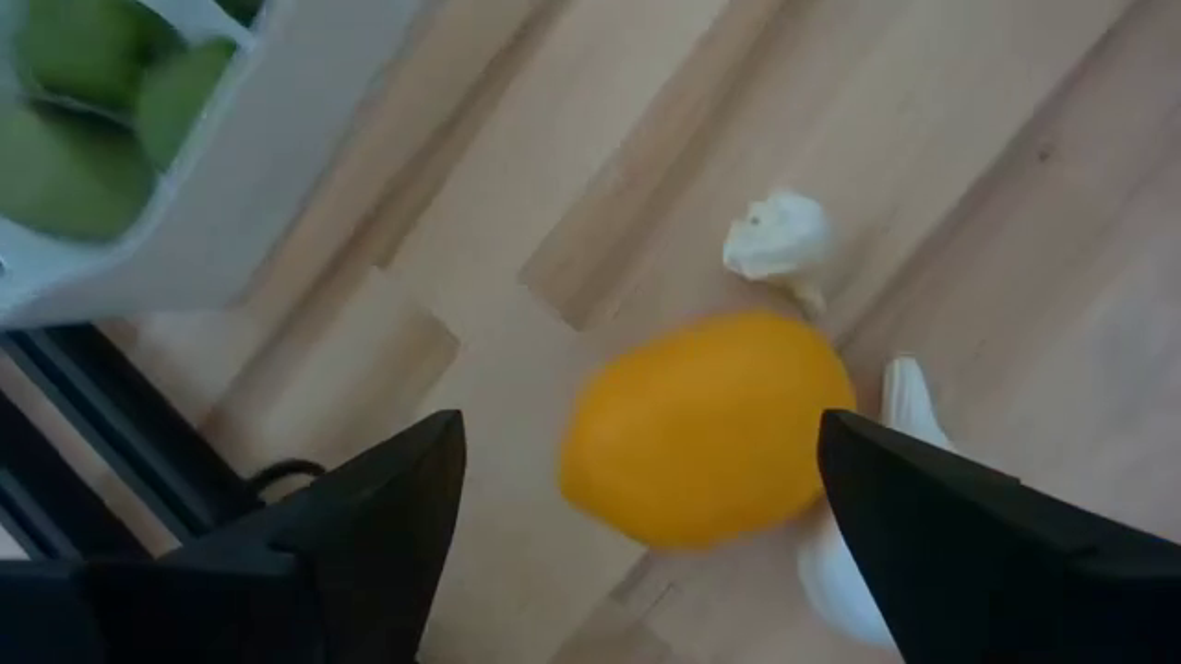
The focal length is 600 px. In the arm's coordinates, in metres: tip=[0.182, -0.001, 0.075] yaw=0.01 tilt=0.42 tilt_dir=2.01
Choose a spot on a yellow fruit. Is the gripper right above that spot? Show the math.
Yellow fruit: at (691, 469)
Where the gripper would land: (664, 420)
Offset right in the picture ≈ 0.006 m
Offset up in the picture ≈ -0.012 m
Picture right, in the arm's axes = (cos(yaw), sin(yaw)) = (cos(0.01), sin(0.01)) = (1.000, 0.010)
Picture up, in the arm's axes = (-sin(yaw), cos(yaw)) = (-0.010, 1.000)
Move = offset right × picture right + offset up × picture up = 0.006 × (1.000, 0.010) + (-0.012) × (-0.010, 1.000) = (0.006, -0.012) m
Target = tip + move = (0.182, -0.001) + (0.006, -0.012) = (0.188, -0.013) m
Distance to move = √(0.006² + (-0.012)²) = 0.013 m
Lined up (within 0.02 m)? 0.013 < 0.02, so yes
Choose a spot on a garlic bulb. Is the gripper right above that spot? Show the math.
Garlic bulb: at (777, 249)
Where the gripper would land: (664, 420)
Offset right in the picture ≈ 0.029 m
Offset up in the picture ≈ 0.044 m
Picture right, in the arm's axes = (cos(yaw), sin(yaw)) = (cos(0.01), sin(0.01)) = (1.000, 0.010)
Picture up, in the arm's axes = (-sin(yaw), cos(yaw)) = (-0.010, 1.000)
Move = offset right × picture right + offset up × picture up = 0.029 × (1.000, 0.010) + 0.044 × (-0.010, 1.000) = (0.029, 0.044) m
Target = tip + move = (0.182, -0.001) + (0.029, 0.044) = (0.211, 0.043) m
Distance to move = √(0.029² + 0.044²) = 0.053 m
Lined up (within 0.02 m)? 0.053 ≥ 0.02, so no
